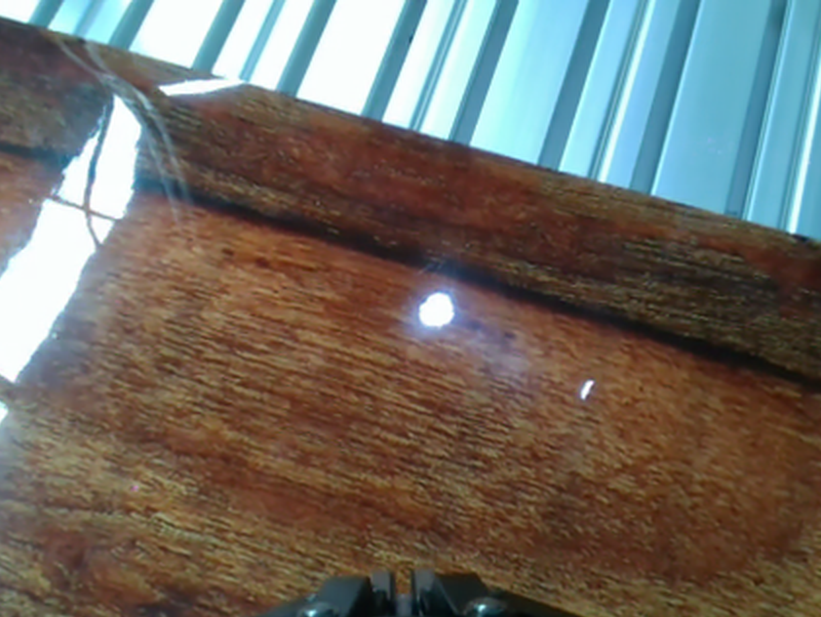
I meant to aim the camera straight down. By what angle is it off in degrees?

23

